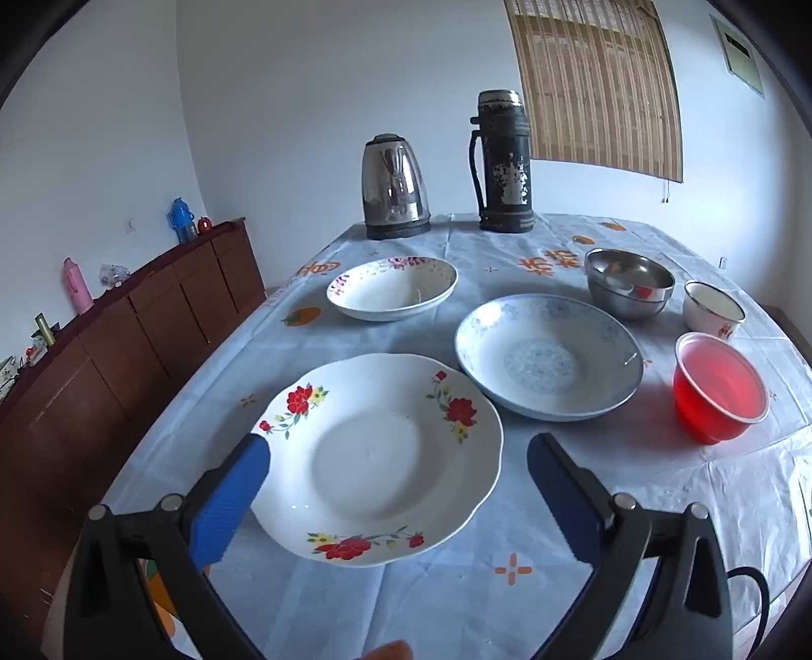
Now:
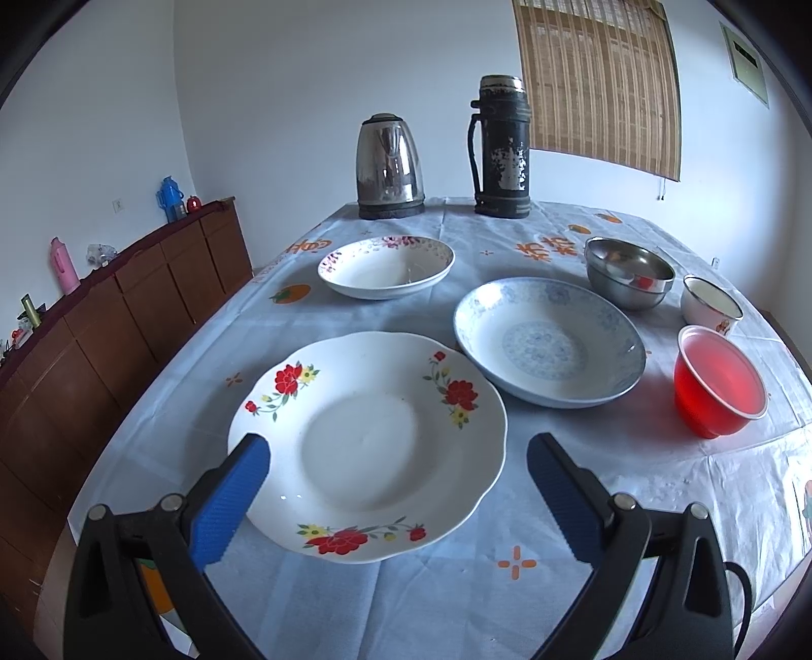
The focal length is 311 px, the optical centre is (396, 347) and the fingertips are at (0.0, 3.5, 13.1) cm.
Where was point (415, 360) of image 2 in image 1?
[419, 380]
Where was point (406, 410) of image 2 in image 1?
[411, 427]
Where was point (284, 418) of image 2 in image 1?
[295, 436]
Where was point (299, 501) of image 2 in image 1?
[307, 511]
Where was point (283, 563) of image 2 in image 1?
[294, 569]
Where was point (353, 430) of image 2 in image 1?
[360, 447]
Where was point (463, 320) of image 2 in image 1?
[464, 339]
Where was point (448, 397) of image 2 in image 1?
[449, 414]
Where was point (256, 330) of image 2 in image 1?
[269, 353]
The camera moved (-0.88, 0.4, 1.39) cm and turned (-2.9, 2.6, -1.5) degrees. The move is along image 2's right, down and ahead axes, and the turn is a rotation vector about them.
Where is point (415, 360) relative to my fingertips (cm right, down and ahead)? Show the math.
Same point in image 1: (419, 380)
Lens distortion: too large to triangulate
Depth by eye ≈ 24.0 cm
Right of the camera = (x - centre x) × depth / focal length = (415 - 396) × 24.0 / 311 = 1.5 cm
Down from the camera = (y - centre y) × depth / focal length = (360 - 347) × 24.0 / 311 = 1.0 cm
From the fingertips = (right, down, depth) - fingertips = (1.5, 1.0, 24.0) - (0.0, 3.5, 13.1) = (1.5, -2.5, 10.9) cm
Between the fingers? no
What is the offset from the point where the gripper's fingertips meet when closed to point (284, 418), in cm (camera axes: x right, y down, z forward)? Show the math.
Same point in image 1: (295, 436)
Lens distortion: small
Corrected for the turn = (295, 436) rotated by (2.9, -2.6, 1.5) degrees = (278, 418)
Parallax in x = 278 - 284 = -6 px, too small to triangulate
Depth by eye ≈ 21.3 cm
Right of the camera ≈ -8.2 cm
Down from the camera ≈ 5.2 cm
From the fingertips = (right, down, depth) - fingertips = (-8.2, 5.2, 21.3) - (0.0, 3.5, 13.1) = (-8.2, 1.7, 8.2) cm
Between the fingers? no
